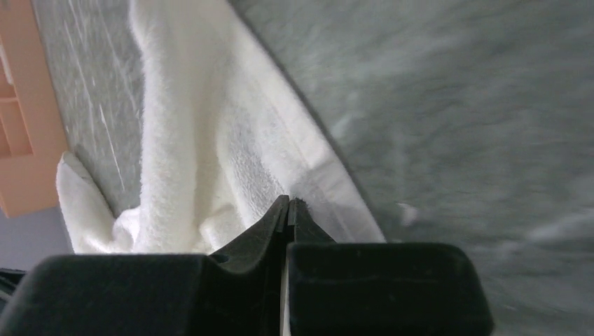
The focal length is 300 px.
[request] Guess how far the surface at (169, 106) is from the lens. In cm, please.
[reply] 17.6 cm
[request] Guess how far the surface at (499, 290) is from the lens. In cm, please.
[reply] 10.0 cm
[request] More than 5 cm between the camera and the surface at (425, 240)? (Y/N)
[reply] Y
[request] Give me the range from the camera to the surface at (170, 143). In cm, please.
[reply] 17.9 cm
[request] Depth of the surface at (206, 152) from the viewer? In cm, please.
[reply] 18.6 cm
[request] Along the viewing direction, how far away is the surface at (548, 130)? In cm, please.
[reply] 8.3 cm
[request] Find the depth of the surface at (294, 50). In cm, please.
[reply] 13.6 cm
